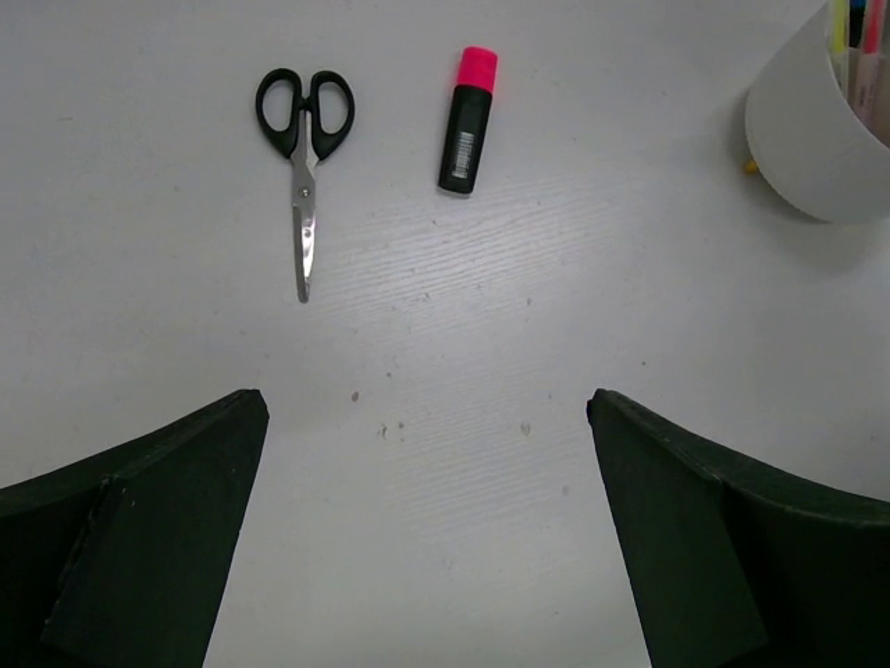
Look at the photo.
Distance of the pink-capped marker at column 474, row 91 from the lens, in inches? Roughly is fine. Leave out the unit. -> 15
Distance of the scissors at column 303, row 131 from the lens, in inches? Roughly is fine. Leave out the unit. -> 14
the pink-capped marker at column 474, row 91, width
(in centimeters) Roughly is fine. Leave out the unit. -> 3
